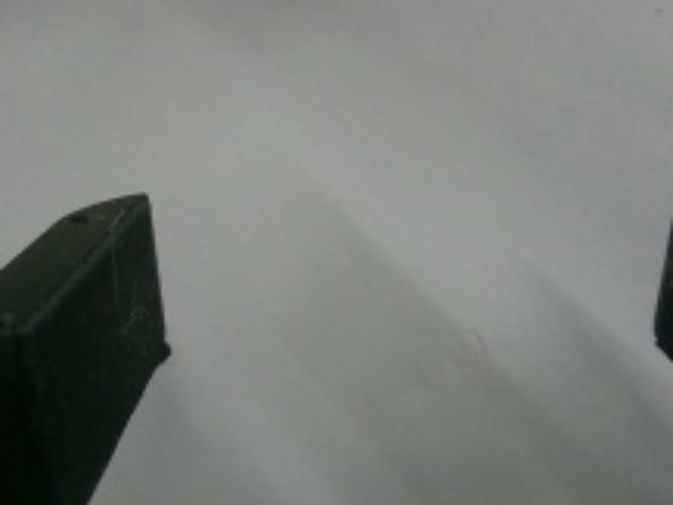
The point at (x=522, y=333) closer than the point at (x=525, y=26)? Yes or no?
yes

If you measured from the camera, would the point at (x=358, y=494) or the point at (x=193, y=295) be closer?
the point at (x=358, y=494)

Tell me the distance from the viewpoint to the point at (x=510, y=190).
about 13.8 centimeters

Tell me the distance from the viewpoint to the point at (x=54, y=44).
about 18.5 centimeters

